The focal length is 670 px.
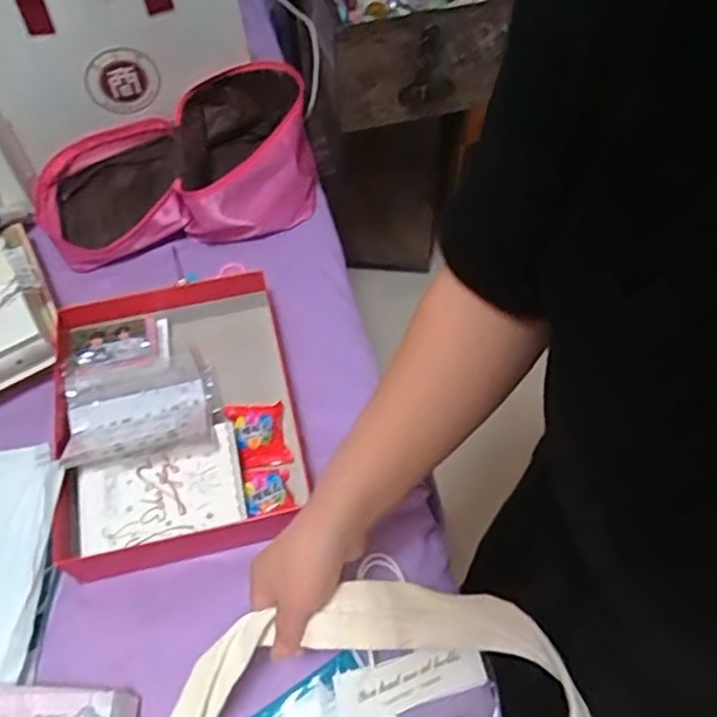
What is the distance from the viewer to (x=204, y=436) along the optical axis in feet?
2.118

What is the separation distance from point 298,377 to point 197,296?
15.0cm

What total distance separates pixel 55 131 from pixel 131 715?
2.403 feet

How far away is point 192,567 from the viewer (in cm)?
64.5

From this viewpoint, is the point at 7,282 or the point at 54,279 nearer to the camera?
the point at 7,282

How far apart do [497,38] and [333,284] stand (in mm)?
374

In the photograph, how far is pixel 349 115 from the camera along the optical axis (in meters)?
0.877

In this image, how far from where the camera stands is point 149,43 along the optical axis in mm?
824

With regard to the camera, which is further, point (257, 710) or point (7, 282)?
point (7, 282)

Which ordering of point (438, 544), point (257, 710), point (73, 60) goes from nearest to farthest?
point (257, 710) → point (438, 544) → point (73, 60)

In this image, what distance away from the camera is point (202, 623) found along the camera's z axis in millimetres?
620

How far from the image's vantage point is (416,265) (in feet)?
4.784

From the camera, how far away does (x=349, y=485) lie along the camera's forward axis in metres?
0.437

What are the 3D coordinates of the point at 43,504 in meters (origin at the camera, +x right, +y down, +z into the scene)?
(-0.295, 0.137, 0.627)

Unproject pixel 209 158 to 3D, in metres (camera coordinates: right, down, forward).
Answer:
(-0.207, -0.277, 0.931)

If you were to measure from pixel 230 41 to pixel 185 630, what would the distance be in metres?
0.752

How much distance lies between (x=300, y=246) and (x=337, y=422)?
24.1cm

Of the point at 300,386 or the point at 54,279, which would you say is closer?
the point at 300,386

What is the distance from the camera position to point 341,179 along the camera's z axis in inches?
51.46

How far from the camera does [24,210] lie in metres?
0.859

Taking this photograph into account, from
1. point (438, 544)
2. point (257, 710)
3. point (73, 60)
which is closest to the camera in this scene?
point (257, 710)

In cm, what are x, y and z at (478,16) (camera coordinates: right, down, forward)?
(14.7, -41.9, 82.7)

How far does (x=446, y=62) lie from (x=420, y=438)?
60.5cm
